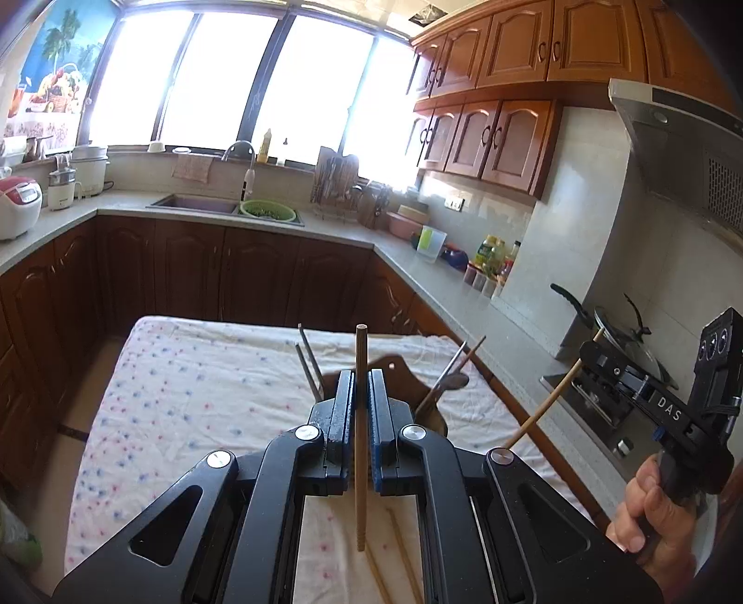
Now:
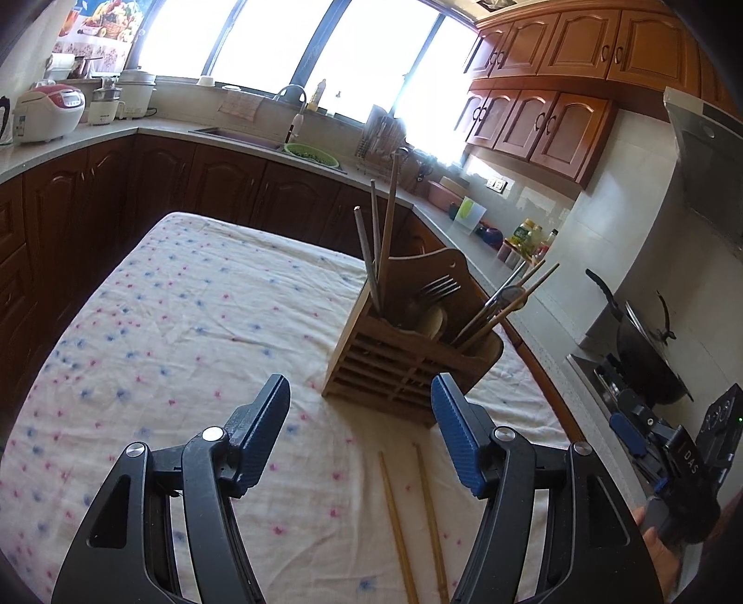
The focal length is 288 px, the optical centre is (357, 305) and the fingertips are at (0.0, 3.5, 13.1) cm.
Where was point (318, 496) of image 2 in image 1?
[312, 565]
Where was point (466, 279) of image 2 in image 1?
[405, 375]
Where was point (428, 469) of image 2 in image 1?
[402, 528]
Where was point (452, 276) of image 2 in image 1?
[391, 377]
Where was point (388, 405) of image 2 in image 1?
[359, 484]
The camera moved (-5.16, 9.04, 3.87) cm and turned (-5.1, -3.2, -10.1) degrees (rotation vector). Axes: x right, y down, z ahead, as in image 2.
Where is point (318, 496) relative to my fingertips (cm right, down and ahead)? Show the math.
Match in image 1: (312, 565)
Lens distortion: too large to triangulate
Depth by eye ≈ 20.3 cm
Right of the camera ≈ -3.3 cm
Down from the camera ≈ 16.3 cm
Offset = (right, down, depth) - fingertips = (-3.3, 16.3, 20.3) - (0.0, 3.5, 13.1) = (-3.3, 12.8, 7.2) cm
Is that point where the fingertips would close? no
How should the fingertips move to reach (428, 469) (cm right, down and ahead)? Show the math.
Match in image 1: (402, 528)
Lens distortion: too large to triangulate
Depth by eye ≈ 26.7 cm
Right of the camera ≈ 7.6 cm
Down from the camera ≈ 17.7 cm
Offset = (right, down, depth) - fingertips = (7.6, 17.7, 26.7) - (0.0, 3.5, 13.1) = (7.6, 14.2, 13.6) cm
Is that point where the fingertips would close? no
